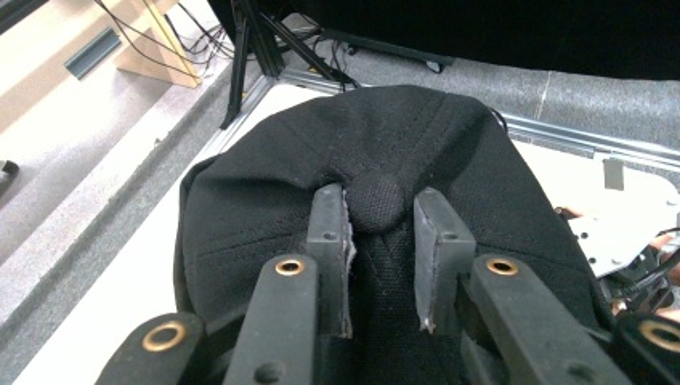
Q: Can you tell how far the small fabric button near (x=377, y=201) is from the camera (centimeters)?
A: About 10.4 cm
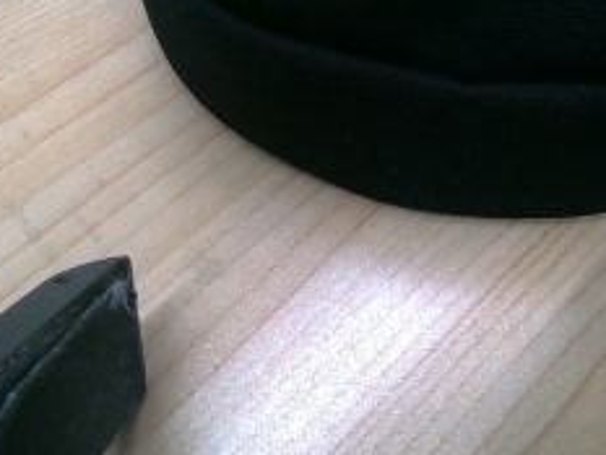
Q: Can you tell how far point (x=602, y=414) is from the camera (centimeters)?
A: About 9.7 cm
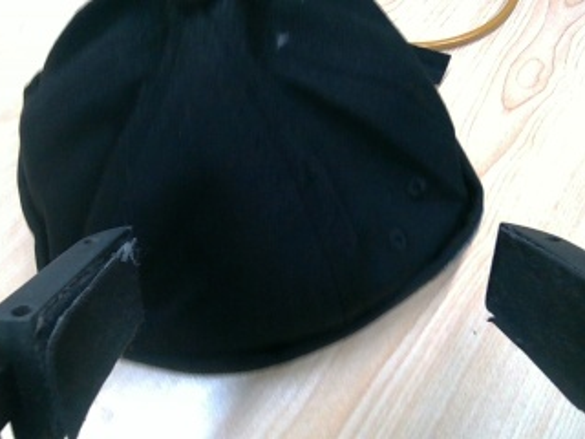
Q: Can you tell how far point (x=159, y=218) is from the camera (centimeters)?
A: About 14.4 cm
